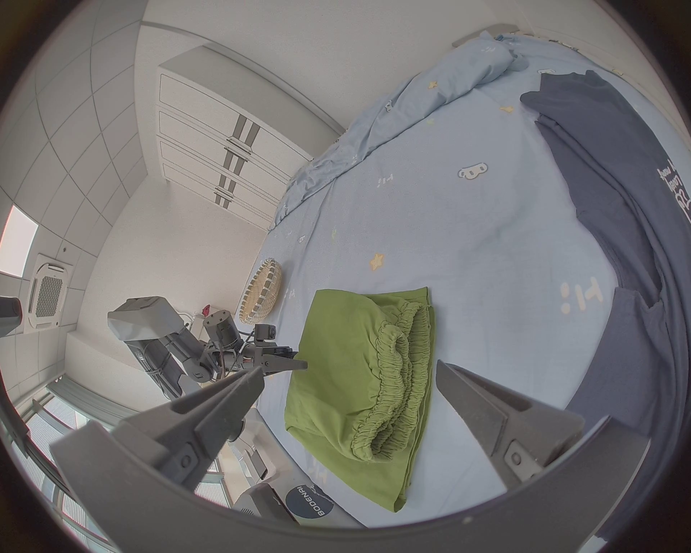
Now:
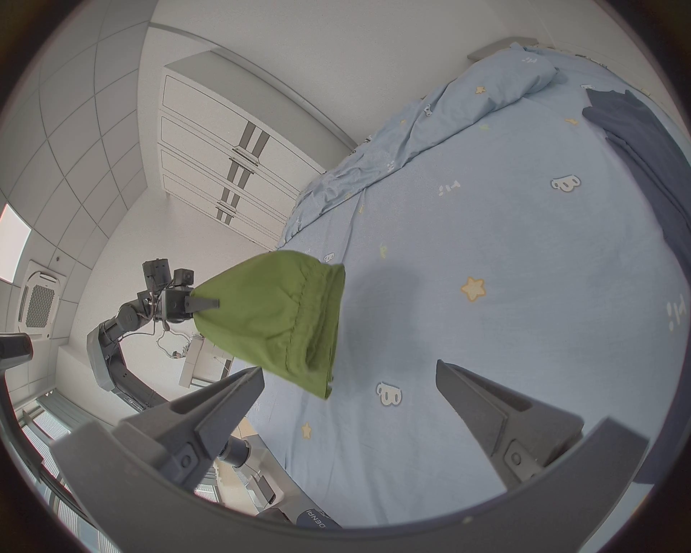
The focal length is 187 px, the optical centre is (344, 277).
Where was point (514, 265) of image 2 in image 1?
[406, 243]
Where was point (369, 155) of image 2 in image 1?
[340, 148]
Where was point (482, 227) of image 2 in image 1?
[394, 214]
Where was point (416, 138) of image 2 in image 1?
[375, 133]
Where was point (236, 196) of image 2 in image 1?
[233, 182]
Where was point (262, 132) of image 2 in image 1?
[253, 124]
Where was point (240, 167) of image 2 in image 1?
[234, 156]
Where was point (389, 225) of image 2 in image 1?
[342, 212]
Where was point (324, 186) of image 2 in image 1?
[306, 174]
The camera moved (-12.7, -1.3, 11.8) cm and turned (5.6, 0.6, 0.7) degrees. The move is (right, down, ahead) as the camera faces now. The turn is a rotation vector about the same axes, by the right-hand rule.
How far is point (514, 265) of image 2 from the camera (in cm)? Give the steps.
Same point in image 1: (406, 243)
Lens distortion: too large to triangulate
Depth ≈ 19.7 cm
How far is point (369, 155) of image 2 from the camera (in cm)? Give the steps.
Same point in image 1: (340, 148)
Lens distortion: too large to triangulate
Depth ≈ 64.0 cm
